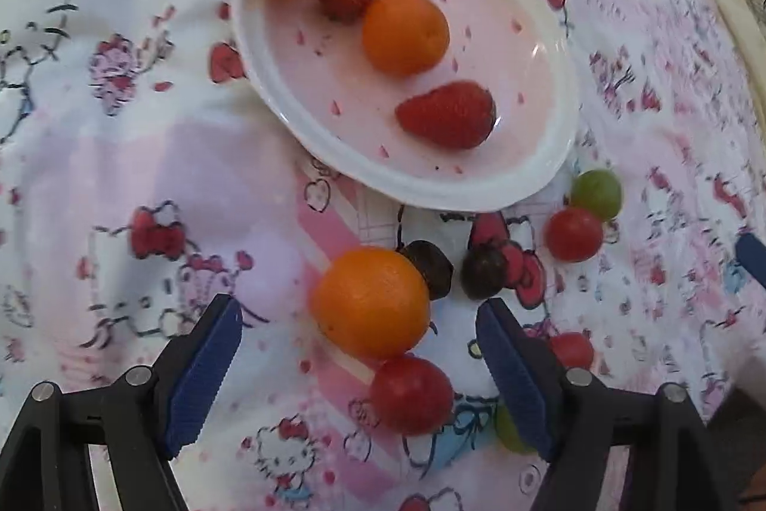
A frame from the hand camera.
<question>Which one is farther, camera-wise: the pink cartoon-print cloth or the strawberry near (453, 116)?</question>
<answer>the strawberry</answer>
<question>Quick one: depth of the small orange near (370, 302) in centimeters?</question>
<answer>12.3 centimetres</answer>
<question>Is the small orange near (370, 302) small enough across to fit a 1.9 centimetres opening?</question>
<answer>nope</answer>
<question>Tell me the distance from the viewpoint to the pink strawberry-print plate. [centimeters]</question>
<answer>16.7 centimetres</answer>
